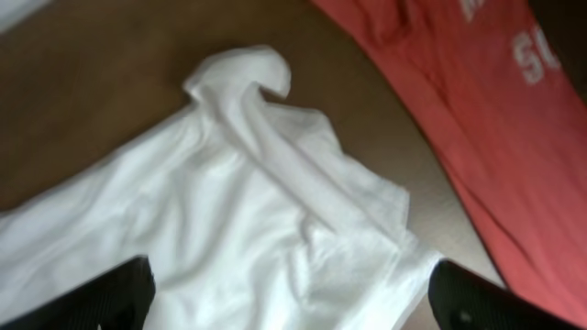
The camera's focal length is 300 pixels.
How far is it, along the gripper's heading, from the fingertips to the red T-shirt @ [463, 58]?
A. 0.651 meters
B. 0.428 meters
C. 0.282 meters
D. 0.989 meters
C
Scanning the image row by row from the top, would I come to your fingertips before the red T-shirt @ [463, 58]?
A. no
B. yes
A
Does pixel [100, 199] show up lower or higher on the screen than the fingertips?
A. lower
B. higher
B
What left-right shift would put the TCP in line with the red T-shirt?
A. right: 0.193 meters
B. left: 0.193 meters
A
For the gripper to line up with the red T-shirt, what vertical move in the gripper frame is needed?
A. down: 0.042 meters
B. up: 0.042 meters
B
